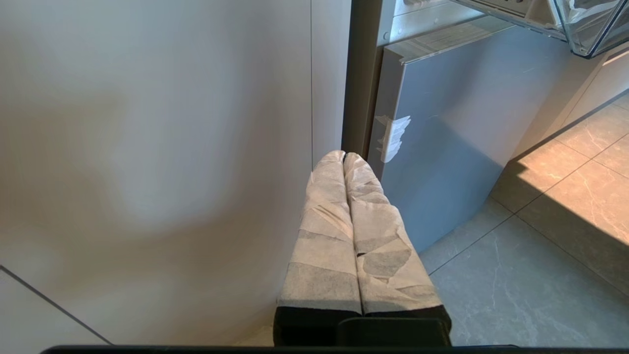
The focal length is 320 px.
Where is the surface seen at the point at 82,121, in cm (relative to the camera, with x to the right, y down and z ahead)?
(-24.5, -6.1, 34.5)

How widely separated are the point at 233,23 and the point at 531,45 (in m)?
0.61

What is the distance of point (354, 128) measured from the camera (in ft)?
2.07

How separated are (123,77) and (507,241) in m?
1.30

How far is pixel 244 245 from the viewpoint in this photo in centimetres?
65.1

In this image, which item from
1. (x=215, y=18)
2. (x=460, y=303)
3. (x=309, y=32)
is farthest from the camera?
(x=460, y=303)

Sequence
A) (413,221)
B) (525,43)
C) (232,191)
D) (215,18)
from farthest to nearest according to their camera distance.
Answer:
(413,221)
(525,43)
(232,191)
(215,18)

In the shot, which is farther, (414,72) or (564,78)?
(564,78)

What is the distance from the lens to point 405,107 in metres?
0.53

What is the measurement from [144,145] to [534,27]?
0.49m

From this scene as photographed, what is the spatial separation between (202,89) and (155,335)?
542 mm

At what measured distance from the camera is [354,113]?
607mm

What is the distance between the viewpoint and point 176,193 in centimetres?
47.5

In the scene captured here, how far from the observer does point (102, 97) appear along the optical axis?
341mm

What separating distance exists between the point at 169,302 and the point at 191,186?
0.28m

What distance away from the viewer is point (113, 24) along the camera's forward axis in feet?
1.01

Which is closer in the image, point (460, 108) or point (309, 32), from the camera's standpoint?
point (309, 32)

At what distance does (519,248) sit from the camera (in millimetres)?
1173

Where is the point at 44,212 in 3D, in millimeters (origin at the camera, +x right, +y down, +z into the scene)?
(-312, 38, 378)

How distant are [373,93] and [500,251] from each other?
36.62 inches

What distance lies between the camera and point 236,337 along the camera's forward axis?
911 mm

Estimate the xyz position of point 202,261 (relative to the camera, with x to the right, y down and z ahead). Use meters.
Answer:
(-0.207, 0.154, 0.605)

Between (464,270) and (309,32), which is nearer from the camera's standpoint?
(309,32)
